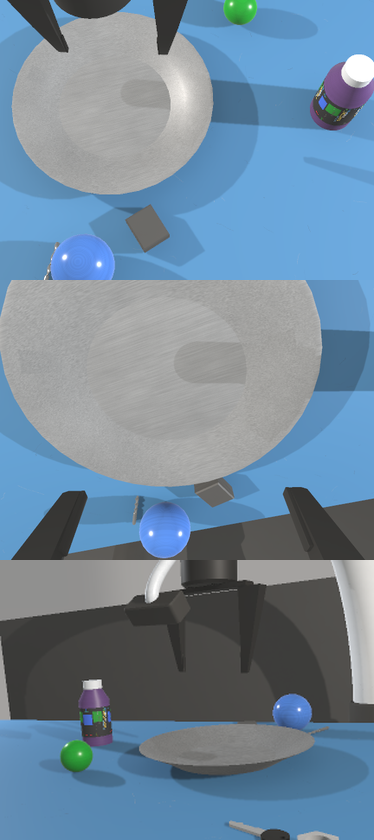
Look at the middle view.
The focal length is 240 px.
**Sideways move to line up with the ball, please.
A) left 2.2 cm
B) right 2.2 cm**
A) left 2.2 cm

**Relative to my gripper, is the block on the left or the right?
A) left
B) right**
B) right

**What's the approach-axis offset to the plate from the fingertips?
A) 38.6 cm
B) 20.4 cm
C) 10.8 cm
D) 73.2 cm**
C) 10.8 cm

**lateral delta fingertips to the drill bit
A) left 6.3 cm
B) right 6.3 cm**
A) left 6.3 cm

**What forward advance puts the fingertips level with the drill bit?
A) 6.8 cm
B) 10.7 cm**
B) 10.7 cm

